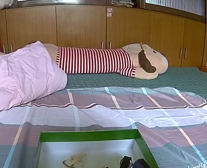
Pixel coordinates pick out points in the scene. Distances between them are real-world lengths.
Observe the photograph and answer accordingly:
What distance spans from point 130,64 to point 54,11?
2.198 ft

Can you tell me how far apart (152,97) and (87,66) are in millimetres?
484

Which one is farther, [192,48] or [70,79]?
[192,48]

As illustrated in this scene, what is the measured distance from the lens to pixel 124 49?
137.1 centimetres

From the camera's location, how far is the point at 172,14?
5.122ft

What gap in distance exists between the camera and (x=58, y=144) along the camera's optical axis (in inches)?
18.93

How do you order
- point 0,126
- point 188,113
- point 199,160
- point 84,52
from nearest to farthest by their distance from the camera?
point 199,160, point 0,126, point 188,113, point 84,52

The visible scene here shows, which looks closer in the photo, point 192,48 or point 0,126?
point 0,126

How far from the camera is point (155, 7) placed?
1.511 meters

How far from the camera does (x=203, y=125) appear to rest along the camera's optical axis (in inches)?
27.39

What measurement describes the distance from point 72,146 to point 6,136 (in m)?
0.234

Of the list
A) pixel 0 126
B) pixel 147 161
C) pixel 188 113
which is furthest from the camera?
pixel 188 113

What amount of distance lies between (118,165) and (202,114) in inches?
21.34

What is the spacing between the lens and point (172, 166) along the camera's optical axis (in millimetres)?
472

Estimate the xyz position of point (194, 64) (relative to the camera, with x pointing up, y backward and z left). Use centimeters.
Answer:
(22.3, -173.0, -93.7)

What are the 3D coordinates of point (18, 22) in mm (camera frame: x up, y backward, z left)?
(488, -1242, 609)

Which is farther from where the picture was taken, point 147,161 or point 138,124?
point 138,124

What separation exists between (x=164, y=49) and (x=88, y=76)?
2.672 ft

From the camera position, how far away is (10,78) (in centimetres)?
71.9

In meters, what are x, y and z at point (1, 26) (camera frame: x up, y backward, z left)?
(0.463, -1.215, 0.742)

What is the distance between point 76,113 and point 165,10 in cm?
133.0

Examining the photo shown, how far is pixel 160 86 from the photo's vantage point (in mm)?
1123

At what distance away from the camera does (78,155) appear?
41.5cm
